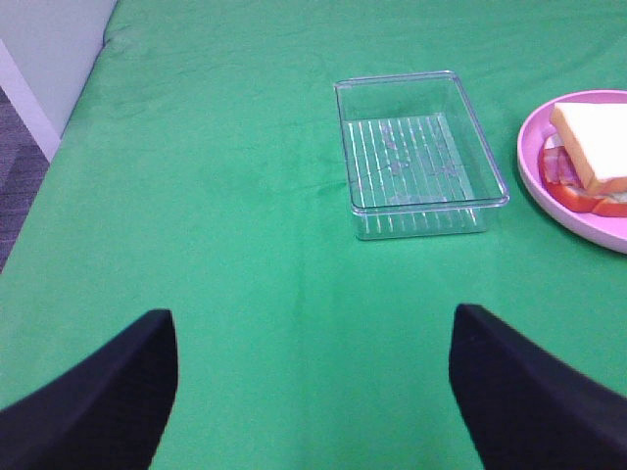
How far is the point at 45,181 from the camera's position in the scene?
51.5 centimetres

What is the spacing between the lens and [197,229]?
0.46 meters

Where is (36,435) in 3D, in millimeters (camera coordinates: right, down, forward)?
(-38, 31, 67)

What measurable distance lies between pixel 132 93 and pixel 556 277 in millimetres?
518

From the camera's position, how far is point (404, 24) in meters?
0.69

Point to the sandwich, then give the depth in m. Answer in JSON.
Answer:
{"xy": [593, 158], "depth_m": 0.422}

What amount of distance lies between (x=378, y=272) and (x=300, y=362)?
0.10 meters

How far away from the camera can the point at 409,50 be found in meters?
0.65

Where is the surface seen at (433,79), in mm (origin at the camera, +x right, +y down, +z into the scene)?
(132, -145, 527)

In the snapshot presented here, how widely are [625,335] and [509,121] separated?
257 mm

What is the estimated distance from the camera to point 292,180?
0.50 m

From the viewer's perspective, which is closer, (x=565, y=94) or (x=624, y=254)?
(x=624, y=254)

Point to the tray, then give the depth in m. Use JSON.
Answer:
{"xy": [490, 176], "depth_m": 0.436}

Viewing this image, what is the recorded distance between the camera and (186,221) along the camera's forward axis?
0.47 meters

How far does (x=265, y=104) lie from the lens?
0.58 m

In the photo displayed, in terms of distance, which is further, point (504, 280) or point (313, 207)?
point (313, 207)

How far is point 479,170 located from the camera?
1.504 ft

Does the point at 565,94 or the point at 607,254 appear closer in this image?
the point at 607,254

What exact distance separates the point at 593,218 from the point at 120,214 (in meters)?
0.45
